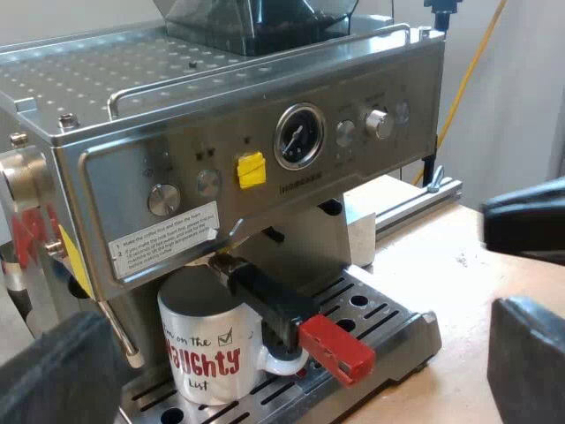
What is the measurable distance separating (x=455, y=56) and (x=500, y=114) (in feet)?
0.716

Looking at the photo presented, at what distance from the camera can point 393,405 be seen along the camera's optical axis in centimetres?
51.3

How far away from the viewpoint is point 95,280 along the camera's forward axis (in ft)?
0.979

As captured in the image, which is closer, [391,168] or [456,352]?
[391,168]

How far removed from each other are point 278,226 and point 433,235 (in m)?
0.336

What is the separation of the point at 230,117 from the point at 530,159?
1.183 m

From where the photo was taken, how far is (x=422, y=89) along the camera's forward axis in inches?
17.20

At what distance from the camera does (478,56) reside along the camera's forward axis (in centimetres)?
136.1

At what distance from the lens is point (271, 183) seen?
35.8cm

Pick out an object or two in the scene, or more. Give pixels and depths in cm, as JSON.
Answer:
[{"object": "round gauge", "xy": [300, 135], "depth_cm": 36.2}, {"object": "bean hopper", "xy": [256, 23], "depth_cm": 38.4}, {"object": "yellow tag", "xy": [252, 170], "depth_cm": 33.9}, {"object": "holder", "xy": [274, 299], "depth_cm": 34.2}]

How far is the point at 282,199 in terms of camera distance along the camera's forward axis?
371mm

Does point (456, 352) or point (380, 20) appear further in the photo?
point (456, 352)

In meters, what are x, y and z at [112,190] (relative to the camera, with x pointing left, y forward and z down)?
(0.093, 0.282, -0.018)

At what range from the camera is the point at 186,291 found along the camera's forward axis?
433 mm

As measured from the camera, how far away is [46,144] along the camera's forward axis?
0.263 m

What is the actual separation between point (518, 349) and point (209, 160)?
0.788 feet

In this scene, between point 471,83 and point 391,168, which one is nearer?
point 391,168

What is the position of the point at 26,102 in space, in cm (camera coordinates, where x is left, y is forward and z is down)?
(14.3, 29.3, -6.7)
